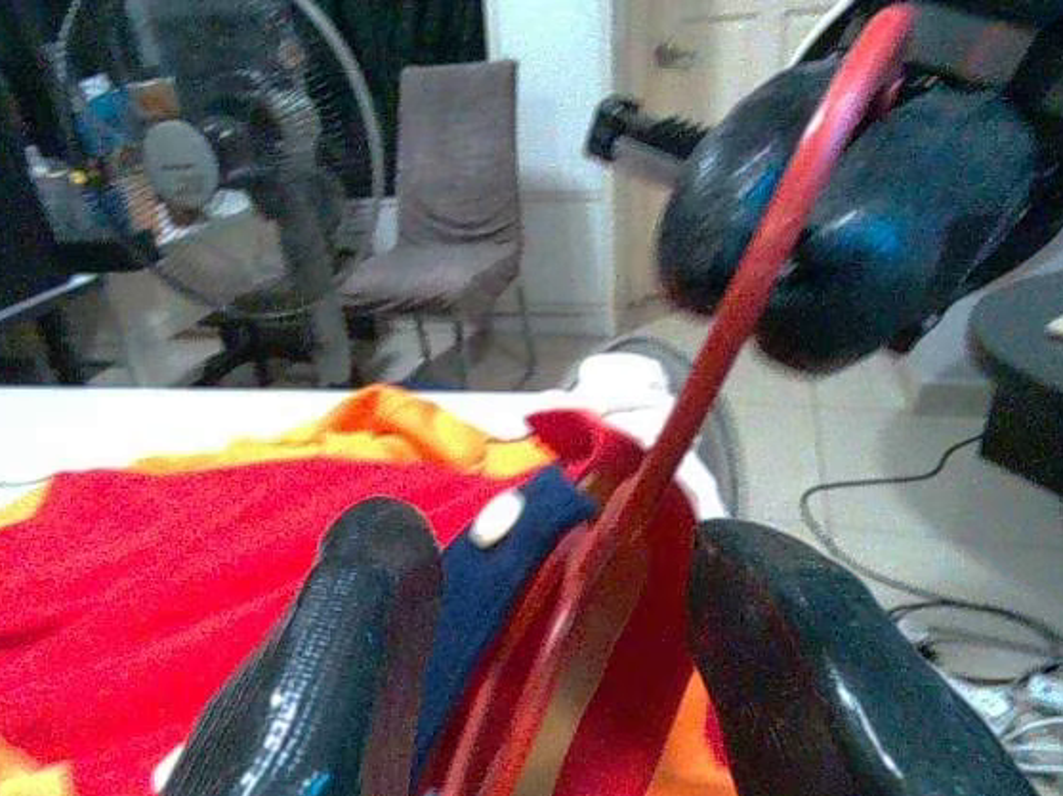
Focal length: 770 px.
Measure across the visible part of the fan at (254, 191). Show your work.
Actual size ≈ 39.8 cm
Endpoints: (86, 191), (382, 191)
Size in the image = 382 − 86 = 296 px
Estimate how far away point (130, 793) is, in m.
0.22
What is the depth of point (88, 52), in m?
0.91
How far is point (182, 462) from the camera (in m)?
0.42
